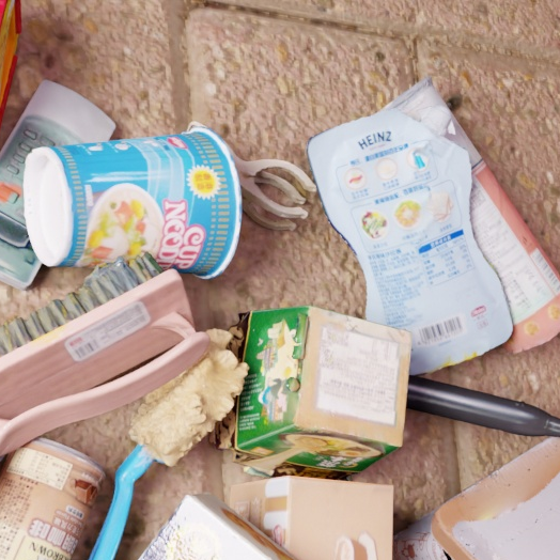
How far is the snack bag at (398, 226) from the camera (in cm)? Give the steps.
Edges: (372, 115), (454, 365)
Actual size ≈ 19.1 cm
Size in pixels = sqrt((454 - 372)^2 + (365 - 115)^2) = 263 px
Focal length ≈ 980 px
Depth = focal length * actual size / size in pixels = 980 * 19.1 / 263 = 71.2 cm
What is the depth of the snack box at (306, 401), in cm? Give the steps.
Edges: (224, 421), (404, 421)
Actual size ≈ 12.1 cm
Size in pixels = 404 - 224 = 180 px
Depth = focal length * actual size / size in pixels = 980 * 12.1 / 180 = 65.9 cm
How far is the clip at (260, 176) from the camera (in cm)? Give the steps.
Edges: (223, 142), (294, 229)
Actual size ≈ 8.0 cm
Size in pixels = sqrt((294 - 223)^2 + (229 - 142)^2) = 112 px
Depth = focal length * actual size / size in pixels = 980 * 8.0 / 112 = 70.0 cm
